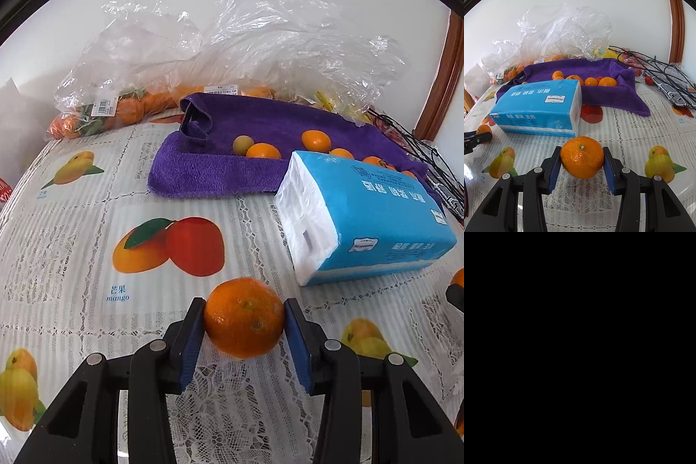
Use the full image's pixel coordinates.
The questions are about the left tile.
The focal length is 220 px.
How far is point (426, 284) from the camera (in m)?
0.16
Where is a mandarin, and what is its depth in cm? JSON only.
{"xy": [244, 317], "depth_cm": 9.3}
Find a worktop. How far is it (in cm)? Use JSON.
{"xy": [70, 250], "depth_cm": 13.2}
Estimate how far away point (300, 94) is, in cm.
32.0
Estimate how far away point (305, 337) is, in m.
0.08
